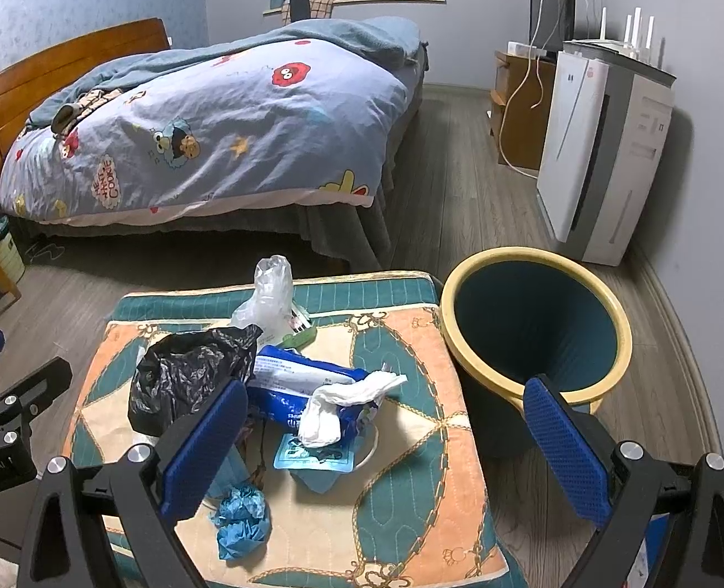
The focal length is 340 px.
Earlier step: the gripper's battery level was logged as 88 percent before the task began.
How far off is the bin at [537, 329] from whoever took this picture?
About 52.0cm

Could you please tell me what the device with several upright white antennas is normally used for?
Providing wireless internet

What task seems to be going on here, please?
Rubbish on the cloth-covered surface seems to be getting cleared into a bin.

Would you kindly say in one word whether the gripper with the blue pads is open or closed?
Open

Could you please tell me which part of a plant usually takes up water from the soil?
The roots

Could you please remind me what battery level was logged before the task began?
The logged battery level was 88 percent.

